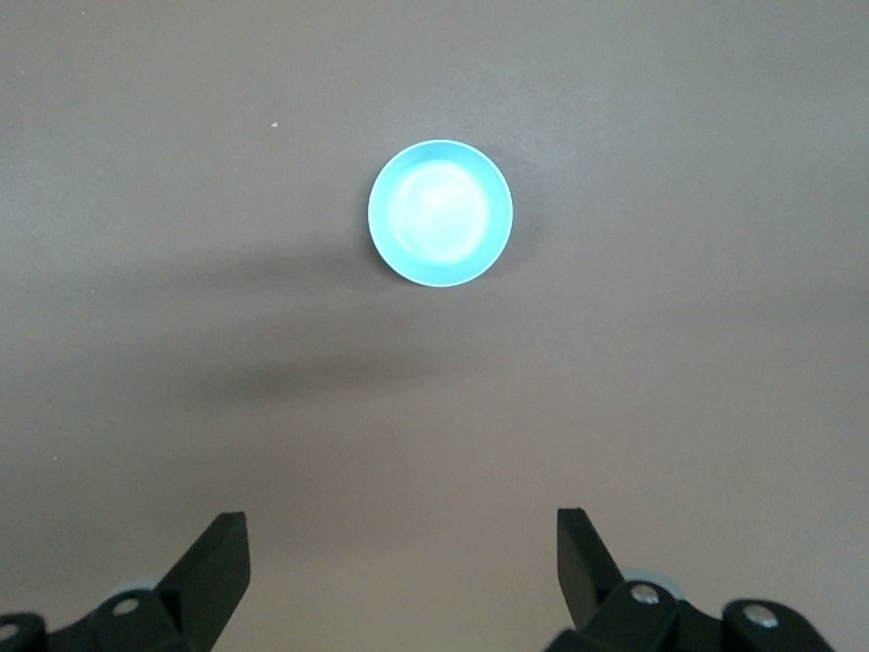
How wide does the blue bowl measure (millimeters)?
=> 123 millimeters
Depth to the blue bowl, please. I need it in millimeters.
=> 472 millimeters
